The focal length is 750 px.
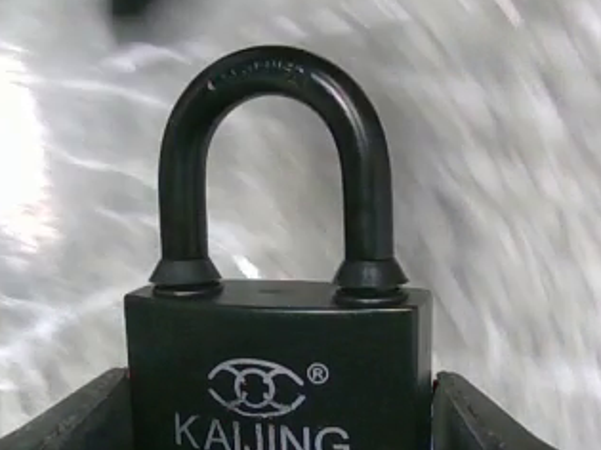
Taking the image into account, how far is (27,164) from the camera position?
27.8 centimetres

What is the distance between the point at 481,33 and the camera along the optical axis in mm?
296

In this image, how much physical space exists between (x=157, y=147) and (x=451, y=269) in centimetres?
12.0

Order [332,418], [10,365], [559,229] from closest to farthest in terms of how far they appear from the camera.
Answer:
[332,418] < [10,365] < [559,229]

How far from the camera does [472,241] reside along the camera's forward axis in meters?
0.29

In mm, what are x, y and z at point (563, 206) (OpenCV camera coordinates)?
(103, -7, 293)

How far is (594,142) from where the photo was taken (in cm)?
29.6

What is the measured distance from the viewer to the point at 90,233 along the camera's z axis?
27.8cm

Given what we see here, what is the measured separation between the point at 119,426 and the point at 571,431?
211mm

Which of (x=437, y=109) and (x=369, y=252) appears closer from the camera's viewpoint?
(x=369, y=252)

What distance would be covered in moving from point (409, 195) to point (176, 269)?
0.17 metres

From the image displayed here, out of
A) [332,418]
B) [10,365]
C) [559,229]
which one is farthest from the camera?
[559,229]

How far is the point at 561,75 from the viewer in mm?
298

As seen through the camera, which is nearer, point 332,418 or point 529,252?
point 332,418

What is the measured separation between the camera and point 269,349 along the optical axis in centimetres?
12.1

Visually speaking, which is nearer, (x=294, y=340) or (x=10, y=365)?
(x=294, y=340)

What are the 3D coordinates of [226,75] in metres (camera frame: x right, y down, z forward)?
(-0.012, -0.025, 0.129)

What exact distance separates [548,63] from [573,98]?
0.02 metres

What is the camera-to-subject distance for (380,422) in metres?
0.12

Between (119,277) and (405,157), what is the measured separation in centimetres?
11.7

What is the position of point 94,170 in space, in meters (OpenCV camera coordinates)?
(-0.076, -0.020, 0.280)

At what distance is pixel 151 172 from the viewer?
0.923 ft

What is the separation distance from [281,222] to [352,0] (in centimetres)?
8.8
